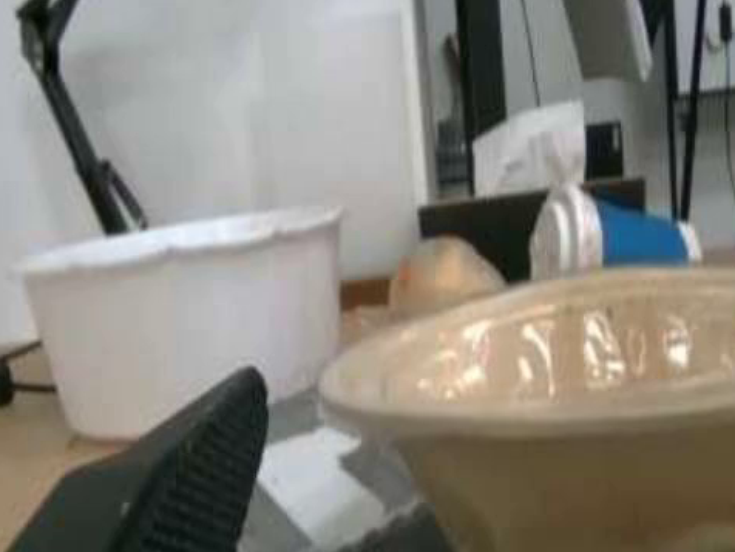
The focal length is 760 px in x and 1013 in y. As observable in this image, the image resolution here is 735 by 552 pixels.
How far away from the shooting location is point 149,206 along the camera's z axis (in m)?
0.882

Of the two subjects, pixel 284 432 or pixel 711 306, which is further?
pixel 284 432

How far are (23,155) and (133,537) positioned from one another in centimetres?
88.1

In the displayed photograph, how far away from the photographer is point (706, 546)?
23.5 cm

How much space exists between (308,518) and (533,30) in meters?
2.629

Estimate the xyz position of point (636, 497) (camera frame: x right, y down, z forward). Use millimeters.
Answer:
(83, 51, 220)

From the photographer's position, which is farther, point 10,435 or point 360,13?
point 360,13

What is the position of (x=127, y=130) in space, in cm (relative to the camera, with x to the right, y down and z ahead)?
(-25.1, -11.7, 87.6)

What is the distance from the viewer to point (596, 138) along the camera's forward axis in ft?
8.913

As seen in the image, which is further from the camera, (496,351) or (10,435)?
(10,435)

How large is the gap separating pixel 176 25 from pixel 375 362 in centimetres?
64.1

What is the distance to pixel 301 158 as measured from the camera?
2.673 ft

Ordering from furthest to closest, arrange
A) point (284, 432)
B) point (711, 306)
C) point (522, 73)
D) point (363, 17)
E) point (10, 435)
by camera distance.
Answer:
point (522, 73) > point (363, 17) > point (10, 435) > point (284, 432) > point (711, 306)

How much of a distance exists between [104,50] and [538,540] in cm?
75.7

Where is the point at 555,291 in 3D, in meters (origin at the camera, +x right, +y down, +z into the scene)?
(0.084, 0.005, 0.325)

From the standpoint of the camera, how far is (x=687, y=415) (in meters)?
0.190

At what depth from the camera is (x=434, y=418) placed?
0.210 metres

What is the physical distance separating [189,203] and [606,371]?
64.4 cm

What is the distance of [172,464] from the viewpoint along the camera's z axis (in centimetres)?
9.8

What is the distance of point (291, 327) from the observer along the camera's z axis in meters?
0.515

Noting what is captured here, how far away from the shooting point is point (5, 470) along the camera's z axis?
0.506 m

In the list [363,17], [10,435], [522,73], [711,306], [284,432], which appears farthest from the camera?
[522,73]

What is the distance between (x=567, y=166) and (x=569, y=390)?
1.592 ft
